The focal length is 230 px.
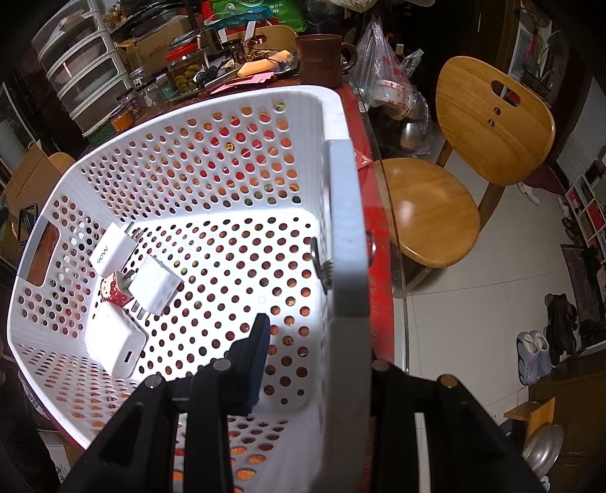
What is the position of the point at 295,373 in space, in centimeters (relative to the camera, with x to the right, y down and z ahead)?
(-0.3, 8.1, 15.4)

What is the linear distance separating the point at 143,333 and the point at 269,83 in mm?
516

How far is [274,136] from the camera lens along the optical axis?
0.497ft

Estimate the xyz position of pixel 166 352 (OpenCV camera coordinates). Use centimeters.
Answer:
(-11.7, 8.0, 16.8)

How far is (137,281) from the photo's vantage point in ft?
0.572

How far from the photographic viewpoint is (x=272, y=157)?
170mm

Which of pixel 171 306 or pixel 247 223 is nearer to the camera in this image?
pixel 171 306

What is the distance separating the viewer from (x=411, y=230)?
2.045ft

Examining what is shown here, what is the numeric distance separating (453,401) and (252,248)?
186 millimetres

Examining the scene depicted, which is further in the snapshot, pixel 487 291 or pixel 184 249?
pixel 487 291

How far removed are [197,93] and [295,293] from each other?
0.562 metres

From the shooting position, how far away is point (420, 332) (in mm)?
845

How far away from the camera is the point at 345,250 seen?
0.066m

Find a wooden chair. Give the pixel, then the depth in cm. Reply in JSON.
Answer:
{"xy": [455, 182], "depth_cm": 68.0}

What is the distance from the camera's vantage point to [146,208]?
22.0 centimetres

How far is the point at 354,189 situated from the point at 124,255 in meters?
0.259

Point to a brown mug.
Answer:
(322,57)

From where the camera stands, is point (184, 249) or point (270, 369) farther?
point (184, 249)

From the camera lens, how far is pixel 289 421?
128mm
